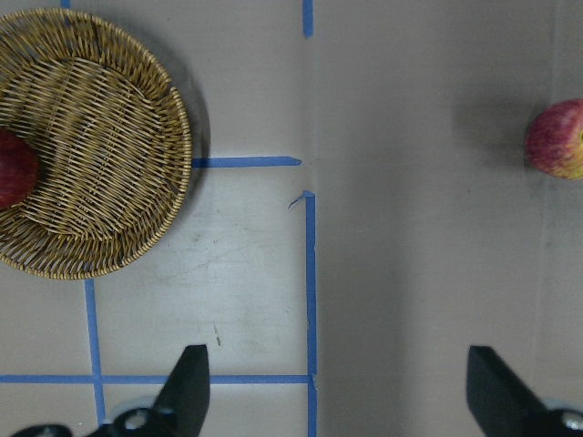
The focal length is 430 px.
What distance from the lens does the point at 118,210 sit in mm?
431

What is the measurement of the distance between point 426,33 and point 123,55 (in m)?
0.285

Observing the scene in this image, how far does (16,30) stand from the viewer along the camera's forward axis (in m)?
0.390

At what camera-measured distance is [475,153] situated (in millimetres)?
421

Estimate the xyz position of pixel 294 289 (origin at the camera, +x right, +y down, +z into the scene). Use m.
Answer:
(-0.005, 0.074, 0.447)

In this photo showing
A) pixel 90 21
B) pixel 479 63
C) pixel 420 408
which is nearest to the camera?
pixel 90 21

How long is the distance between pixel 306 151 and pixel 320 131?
0.078 feet

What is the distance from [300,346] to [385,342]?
0.300 feet

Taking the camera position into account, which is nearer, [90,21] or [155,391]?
[90,21]

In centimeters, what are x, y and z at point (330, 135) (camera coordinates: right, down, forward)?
(3.0, -8.2, 42.1)

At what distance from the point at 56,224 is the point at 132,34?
0.205m

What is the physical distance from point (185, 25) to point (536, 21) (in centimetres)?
33.2

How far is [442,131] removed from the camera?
0.418 m

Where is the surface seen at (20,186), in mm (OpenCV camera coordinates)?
(-258, -30, 391)

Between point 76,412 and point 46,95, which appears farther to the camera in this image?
point 76,412

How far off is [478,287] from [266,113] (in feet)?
0.923

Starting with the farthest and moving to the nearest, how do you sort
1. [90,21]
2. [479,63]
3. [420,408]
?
[420,408]
[479,63]
[90,21]

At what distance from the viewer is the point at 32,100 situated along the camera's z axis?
16.31 inches

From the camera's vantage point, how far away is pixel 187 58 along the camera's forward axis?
411 millimetres

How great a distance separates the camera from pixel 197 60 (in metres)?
0.411

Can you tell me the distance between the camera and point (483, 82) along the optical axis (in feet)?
1.342

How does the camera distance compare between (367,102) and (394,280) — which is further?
(394,280)

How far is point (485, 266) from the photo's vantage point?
438 millimetres
